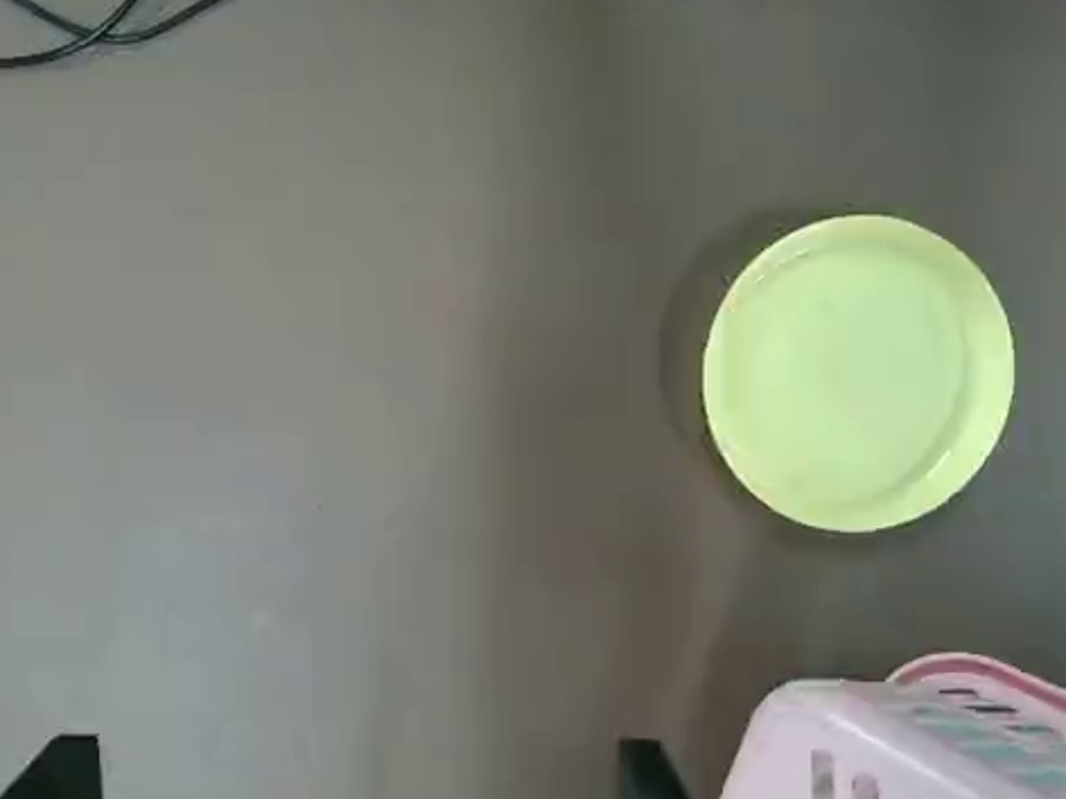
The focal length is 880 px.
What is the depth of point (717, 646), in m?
0.542
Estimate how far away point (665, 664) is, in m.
0.542
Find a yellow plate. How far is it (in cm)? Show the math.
Location: (859, 373)
Opposite edges: (858, 215), (858, 531)
Apparent size = 531 - 215 = 316 px
Physical size ~ 18.6 cm
Depth = focal length * physical size / apparent size = 880 * 18.6 / 316 = 51.8 cm
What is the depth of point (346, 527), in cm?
53.4
